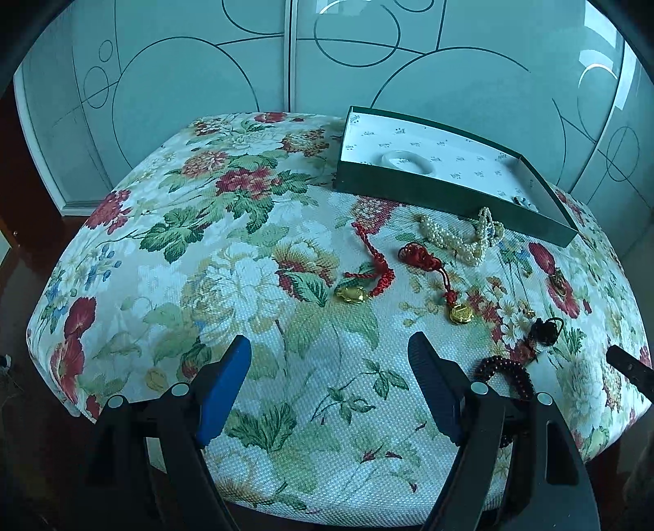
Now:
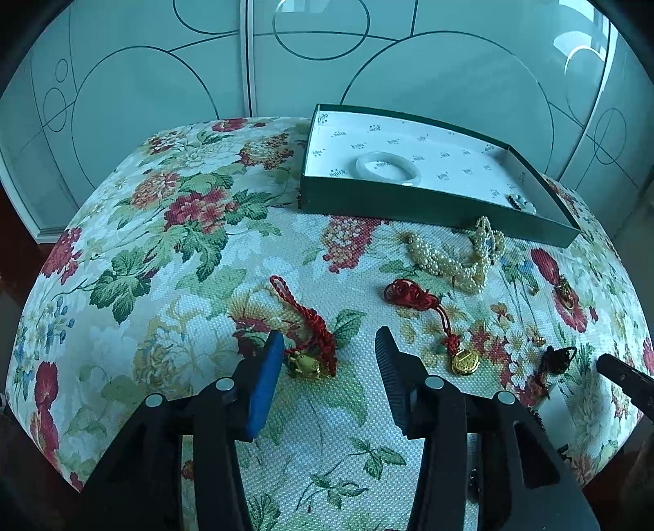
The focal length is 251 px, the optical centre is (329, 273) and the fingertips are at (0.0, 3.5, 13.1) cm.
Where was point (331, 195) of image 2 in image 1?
[360, 179]
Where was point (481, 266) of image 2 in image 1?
[480, 245]
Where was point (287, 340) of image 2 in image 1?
[319, 279]
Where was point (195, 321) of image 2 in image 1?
[244, 261]
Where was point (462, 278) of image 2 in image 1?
[462, 251]
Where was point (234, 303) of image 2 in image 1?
[278, 250]
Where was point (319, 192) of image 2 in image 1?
[350, 176]
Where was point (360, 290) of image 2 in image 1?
[379, 250]
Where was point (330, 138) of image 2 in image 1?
[360, 136]
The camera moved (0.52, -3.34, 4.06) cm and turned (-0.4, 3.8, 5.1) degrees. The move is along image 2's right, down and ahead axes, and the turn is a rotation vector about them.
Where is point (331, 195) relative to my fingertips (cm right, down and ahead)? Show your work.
Same point in image 1: (360, 179)
Lens distortion: too large to triangulate
Estimated depth ~ 18.2 cm
Right of the camera ~ 0.1 cm
Down from the camera ~ -5.9 cm
From the fingertips = (right, down, depth) - fingertips = (0.1, -5.9, 18.2) - (0.0, 3.5, 13.1) = (0.1, -9.4, 5.1) cm
Between the fingers? no
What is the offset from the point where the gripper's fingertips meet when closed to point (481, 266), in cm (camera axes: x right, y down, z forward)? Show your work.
Same point in image 1: (480, 245)
Lens distortion: too large to triangulate
Estimated depth ~ 16.8 cm
Right of the camera ~ 11.7 cm
Down from the camera ~ -0.5 cm
From the fingertips = (right, down, depth) - fingertips = (11.7, -0.5, 16.8) - (0.0, 3.5, 13.1) = (11.7, -4.0, 3.7) cm
Between the fingers? no
